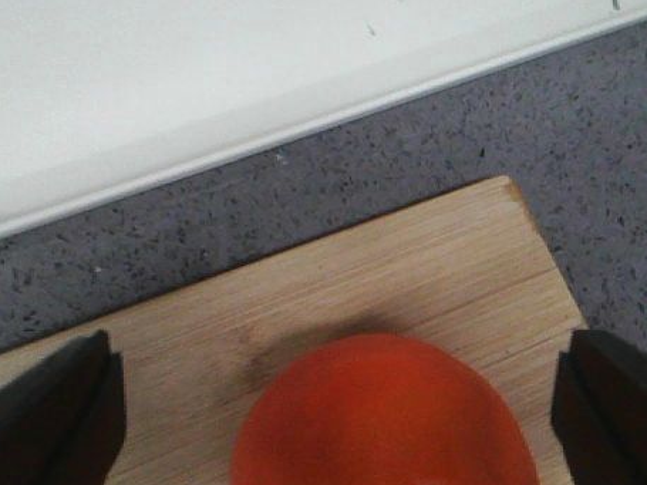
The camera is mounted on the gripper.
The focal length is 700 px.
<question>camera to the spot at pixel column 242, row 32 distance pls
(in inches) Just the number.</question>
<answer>9.5</answer>
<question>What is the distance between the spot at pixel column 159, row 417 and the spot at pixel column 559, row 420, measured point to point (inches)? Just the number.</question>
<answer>4.6</answer>
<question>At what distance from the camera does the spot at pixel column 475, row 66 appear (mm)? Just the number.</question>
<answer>237</answer>
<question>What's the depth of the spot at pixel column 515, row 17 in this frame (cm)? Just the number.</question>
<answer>25.5</answer>
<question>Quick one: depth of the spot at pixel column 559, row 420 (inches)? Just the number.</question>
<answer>4.3</answer>
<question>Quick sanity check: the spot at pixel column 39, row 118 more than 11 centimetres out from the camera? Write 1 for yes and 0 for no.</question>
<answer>1</answer>
